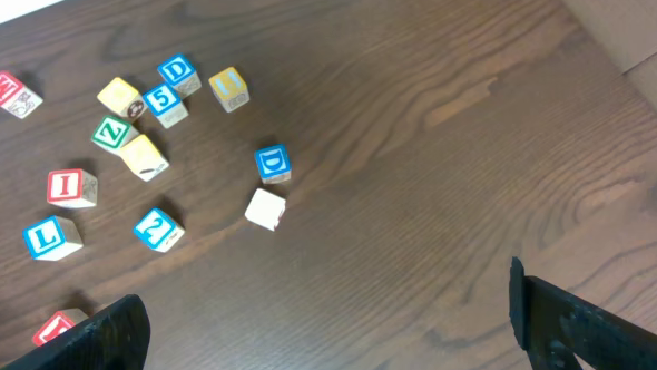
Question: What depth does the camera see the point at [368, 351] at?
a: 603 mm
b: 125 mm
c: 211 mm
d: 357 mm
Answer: d

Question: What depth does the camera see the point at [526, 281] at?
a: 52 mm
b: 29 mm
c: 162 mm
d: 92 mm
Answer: d

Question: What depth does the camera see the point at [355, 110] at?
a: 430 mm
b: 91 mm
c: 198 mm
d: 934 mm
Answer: a

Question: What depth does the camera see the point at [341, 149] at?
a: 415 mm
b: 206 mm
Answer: a

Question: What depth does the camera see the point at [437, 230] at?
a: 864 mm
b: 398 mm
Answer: b

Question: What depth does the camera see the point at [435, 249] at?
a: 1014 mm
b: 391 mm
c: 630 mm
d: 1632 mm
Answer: b

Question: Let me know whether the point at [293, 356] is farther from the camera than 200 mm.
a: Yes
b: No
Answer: a

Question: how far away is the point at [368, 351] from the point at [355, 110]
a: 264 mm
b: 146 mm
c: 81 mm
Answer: a

